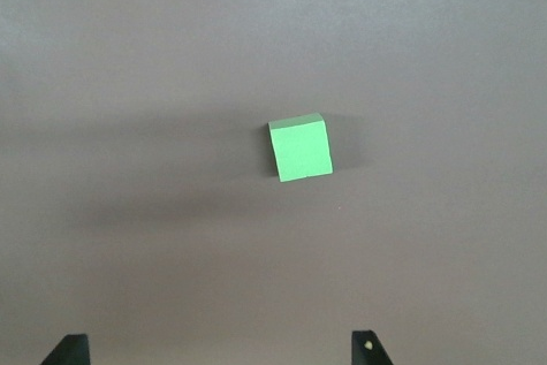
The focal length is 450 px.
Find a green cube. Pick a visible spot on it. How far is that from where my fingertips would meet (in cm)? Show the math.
Where the fingertips would meet: at (222, 337), depth ≈ 16.4 cm
Green cube: at (301, 136), depth ≈ 48.0 cm
Forward = object depth - fingertip depth = 48.0 - 16.4 = 31.6 cm
Right of the fingertips ≈ 6.4 cm
Down from the fingertips ≈ -10.2 cm
Distance = √(forward² + right² + down²) = √(31.6² + 6.4² + (-10.2)²) = 33.8 cm
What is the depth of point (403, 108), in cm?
52.2
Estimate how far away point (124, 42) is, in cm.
51.6
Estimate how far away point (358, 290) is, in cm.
59.4
